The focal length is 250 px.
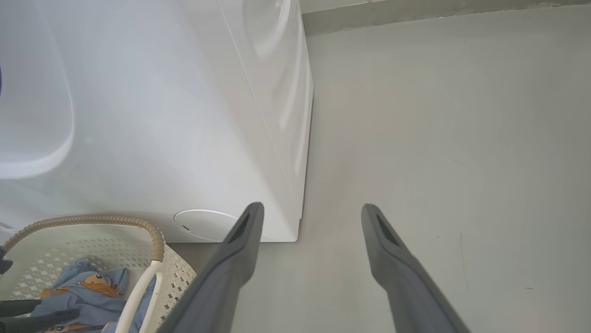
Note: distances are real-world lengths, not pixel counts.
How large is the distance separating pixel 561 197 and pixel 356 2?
726mm

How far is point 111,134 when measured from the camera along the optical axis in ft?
0.698

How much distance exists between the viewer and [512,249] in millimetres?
310

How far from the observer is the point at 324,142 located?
20.18 inches

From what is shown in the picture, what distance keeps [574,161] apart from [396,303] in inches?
19.94

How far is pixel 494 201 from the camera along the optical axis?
0.356 meters

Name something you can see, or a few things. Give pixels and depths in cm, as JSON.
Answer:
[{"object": "white washing machine", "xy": [159, 114], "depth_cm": 19.0}]

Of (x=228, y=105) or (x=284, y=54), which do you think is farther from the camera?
(x=284, y=54)

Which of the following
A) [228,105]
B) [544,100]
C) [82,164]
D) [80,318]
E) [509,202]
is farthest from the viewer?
[544,100]

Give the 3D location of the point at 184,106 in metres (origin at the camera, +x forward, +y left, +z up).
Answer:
(0.182, 0.079, 0.043)

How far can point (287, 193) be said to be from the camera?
325 millimetres

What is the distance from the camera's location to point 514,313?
0.267 meters

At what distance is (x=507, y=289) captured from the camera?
11.19 inches

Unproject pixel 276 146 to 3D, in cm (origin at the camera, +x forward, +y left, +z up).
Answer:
(28.5, 2.1, 2.3)

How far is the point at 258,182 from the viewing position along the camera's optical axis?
0.248 meters

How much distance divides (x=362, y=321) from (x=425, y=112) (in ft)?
1.339

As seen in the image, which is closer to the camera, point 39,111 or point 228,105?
point 228,105

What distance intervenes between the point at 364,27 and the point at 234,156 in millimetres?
780
